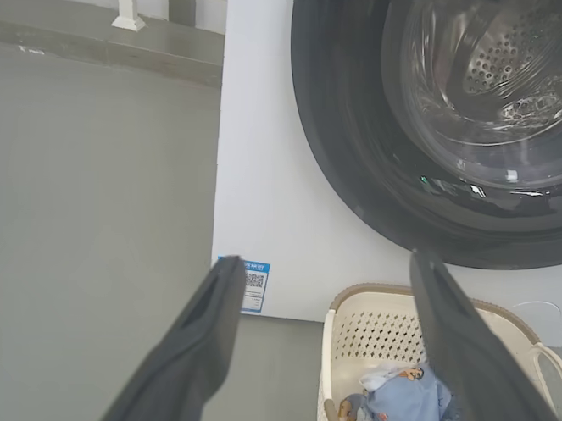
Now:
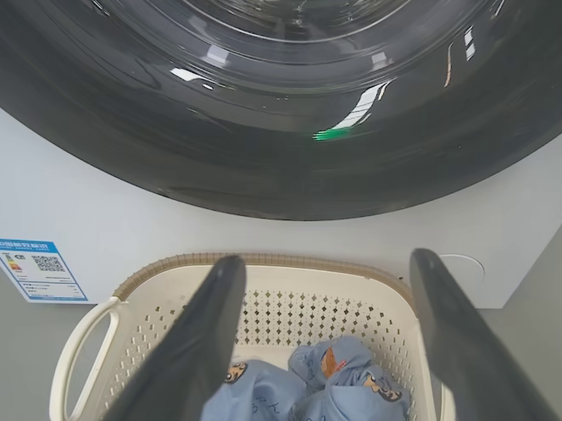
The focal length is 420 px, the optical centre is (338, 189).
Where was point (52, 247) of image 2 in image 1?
[266, 268]
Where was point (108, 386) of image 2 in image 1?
[334, 375]
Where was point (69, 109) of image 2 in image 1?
[369, 178]
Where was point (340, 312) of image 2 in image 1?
hidden
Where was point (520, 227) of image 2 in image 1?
out of view
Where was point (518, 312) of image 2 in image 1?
out of view
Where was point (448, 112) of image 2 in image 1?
out of view
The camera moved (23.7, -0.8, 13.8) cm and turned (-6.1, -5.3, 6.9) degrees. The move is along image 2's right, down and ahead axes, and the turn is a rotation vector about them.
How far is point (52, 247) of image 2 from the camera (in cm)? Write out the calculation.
In image 1: (266, 268)
Lens distortion: small
Corrected for the turn = (266, 268) rotated by (6.1, 5.3, -6.9) degrees = (313, 227)
Shift in x = 313 - 52 = 261 px
Pixels from centre = 313 - 338 = -25 px
Depth = (focal length * move right - pixels from centre * move ahead) / shift = (420 * 23.7 - (-25) * 13.8) / 261 = (9954 - (-345)) / 261 = 10299 / 261 = 39.5 cm
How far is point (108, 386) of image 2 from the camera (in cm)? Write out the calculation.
In image 1: (334, 375)
Lens distortion: small
Corrected for the turn = (334, 375) rotated by (6.1, 5.3, -6.9) degrees = (391, 322)
Shift in x = 391 - 108 = 283 px
Pixels from centre = 391 - 338 = 53 px
Depth = (focal length * move right - pixels from centre * move ahead) / shift = (420 * 23.7 - 53 * 13.8) / 283 = (9954 - 731.4) / 283 = 9222.6 / 283 = 32.6 cm
